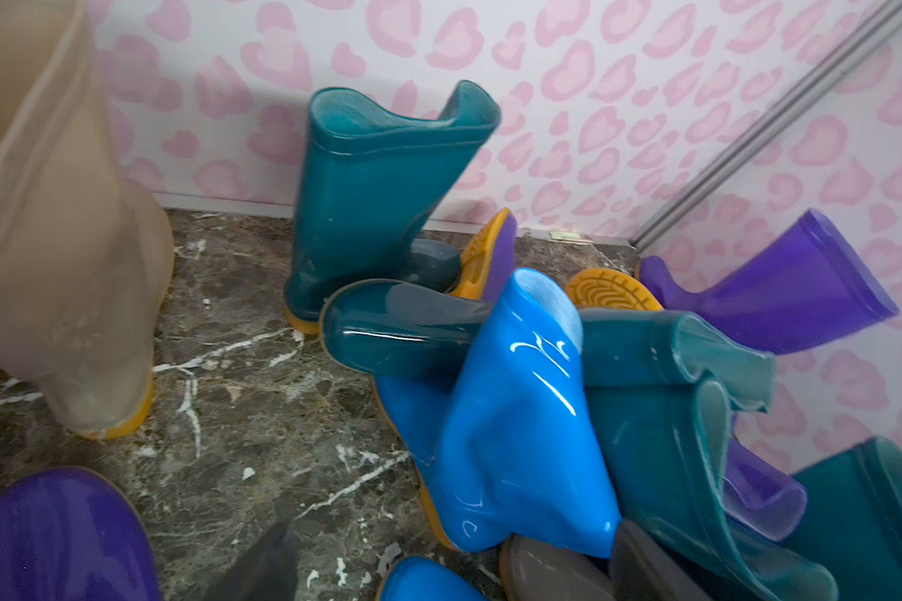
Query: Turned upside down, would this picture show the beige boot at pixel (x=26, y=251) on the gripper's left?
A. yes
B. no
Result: B
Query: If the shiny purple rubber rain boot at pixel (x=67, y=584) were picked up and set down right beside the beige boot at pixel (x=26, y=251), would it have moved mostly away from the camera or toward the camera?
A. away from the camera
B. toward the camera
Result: B
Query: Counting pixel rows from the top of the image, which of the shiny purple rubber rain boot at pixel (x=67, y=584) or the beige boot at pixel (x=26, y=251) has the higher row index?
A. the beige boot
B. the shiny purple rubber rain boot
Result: B
